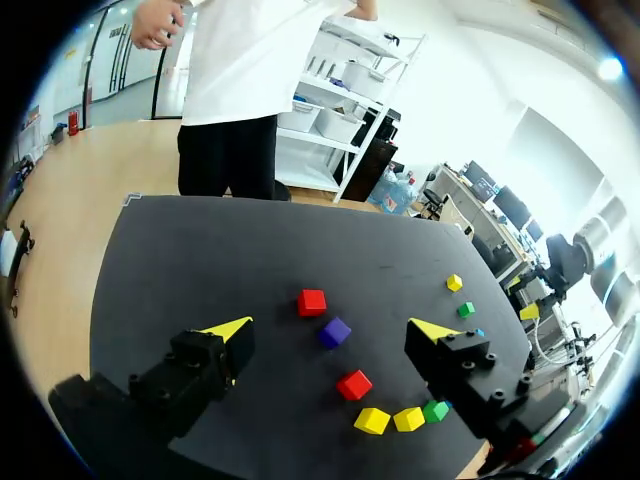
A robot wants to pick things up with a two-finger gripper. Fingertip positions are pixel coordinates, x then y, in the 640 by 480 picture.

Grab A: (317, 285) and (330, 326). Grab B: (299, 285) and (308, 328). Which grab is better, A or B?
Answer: B

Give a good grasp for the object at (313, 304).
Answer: [[304, 289], [314, 324]]

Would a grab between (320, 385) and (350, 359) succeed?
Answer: No

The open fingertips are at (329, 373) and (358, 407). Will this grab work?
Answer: Yes

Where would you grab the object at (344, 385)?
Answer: [[334, 398], [363, 371]]

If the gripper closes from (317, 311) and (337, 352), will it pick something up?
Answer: No

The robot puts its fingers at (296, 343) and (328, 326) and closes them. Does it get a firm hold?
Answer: No

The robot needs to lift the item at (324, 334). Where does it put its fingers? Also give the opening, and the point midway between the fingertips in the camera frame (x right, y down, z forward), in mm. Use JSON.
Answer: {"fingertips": [[317, 322], [344, 347]], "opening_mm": 53, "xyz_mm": [2, 129, 280]}

